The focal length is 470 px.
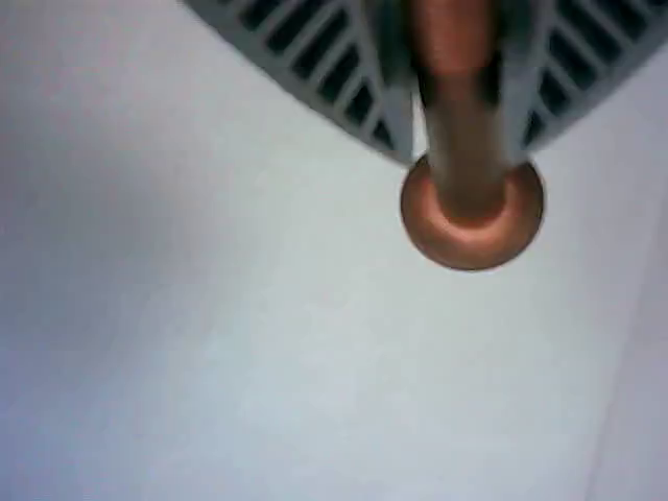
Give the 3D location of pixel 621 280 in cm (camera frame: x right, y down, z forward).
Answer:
(15.3, 1.6, 25.2)

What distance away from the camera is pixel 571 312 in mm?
252

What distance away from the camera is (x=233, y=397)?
10.62 inches

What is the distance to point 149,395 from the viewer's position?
0.277 m

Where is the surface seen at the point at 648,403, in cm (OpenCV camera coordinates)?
(15.8, 7.7, 23.6)

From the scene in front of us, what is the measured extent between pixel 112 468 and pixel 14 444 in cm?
6.8

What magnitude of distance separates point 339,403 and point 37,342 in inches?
7.69

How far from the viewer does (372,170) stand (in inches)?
11.41

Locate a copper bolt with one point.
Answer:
(470,177)

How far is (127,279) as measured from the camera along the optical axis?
11.73 inches

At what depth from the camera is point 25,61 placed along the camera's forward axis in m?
0.354

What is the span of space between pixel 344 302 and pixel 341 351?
0.028m

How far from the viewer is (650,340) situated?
0.243 meters

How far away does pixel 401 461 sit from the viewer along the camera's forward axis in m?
0.248

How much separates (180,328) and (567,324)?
0.219 meters
